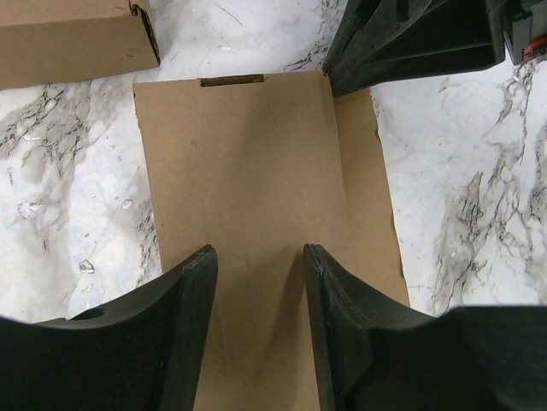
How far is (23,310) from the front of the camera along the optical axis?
183mm

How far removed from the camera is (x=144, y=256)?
19.5cm

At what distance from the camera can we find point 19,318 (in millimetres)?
182

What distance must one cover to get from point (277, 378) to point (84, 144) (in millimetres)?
166

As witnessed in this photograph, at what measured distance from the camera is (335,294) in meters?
0.089

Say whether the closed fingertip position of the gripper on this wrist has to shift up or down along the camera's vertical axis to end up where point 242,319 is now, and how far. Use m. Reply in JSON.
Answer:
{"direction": "down", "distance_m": 0.030}

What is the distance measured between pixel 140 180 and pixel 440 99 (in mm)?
209

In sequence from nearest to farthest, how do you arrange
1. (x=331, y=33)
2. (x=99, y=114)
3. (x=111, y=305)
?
(x=111, y=305)
(x=99, y=114)
(x=331, y=33)

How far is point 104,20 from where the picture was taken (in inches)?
6.00

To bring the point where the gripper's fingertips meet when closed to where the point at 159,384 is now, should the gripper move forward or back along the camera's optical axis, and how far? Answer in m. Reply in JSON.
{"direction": "back", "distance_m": 0.074}

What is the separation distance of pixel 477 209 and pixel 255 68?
181 millimetres

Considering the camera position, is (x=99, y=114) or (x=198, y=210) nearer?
(x=198, y=210)

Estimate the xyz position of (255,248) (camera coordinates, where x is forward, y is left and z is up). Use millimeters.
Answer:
(152, 10, -17)

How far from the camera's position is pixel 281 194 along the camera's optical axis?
15.6cm

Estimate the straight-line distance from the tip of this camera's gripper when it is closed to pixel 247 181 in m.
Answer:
0.032

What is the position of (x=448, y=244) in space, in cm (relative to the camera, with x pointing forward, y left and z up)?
(22.9, -11.8, -2.4)

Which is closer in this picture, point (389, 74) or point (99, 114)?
point (389, 74)

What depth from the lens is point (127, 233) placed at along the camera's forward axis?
194mm

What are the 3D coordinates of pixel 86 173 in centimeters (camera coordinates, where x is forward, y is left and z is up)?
(19.2, 11.0, 2.1)

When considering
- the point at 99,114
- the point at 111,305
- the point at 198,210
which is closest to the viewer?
the point at 111,305

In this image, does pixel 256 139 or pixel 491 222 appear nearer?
pixel 256 139

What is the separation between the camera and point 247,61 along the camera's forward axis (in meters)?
0.213

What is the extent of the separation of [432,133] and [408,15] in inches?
5.55

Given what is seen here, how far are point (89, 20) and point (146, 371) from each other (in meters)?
0.156

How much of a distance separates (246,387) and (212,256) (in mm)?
62

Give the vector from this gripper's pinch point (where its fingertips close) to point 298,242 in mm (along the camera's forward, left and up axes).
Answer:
(6, -17, 3)

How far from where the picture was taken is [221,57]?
210 mm
